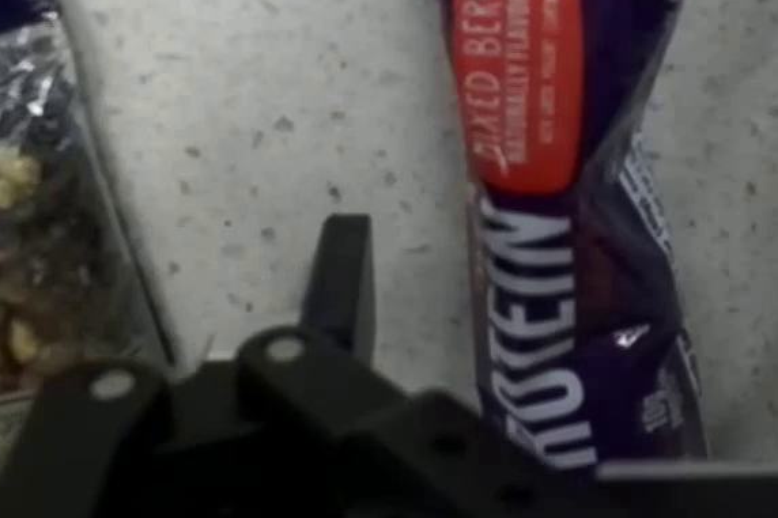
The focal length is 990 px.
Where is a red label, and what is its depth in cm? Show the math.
Pixel: (546, 70)
Edges: (452, 60), (584, 60)
Span in pixels = 584 - 452 = 132 px
Physical span ≈ 1.8 cm
Distance = focal length · physical span / span in pixels = 990 · 1.8 / 132 = 13.5 cm
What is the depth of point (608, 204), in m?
0.146
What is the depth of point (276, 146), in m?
0.165
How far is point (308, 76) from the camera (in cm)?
16.2
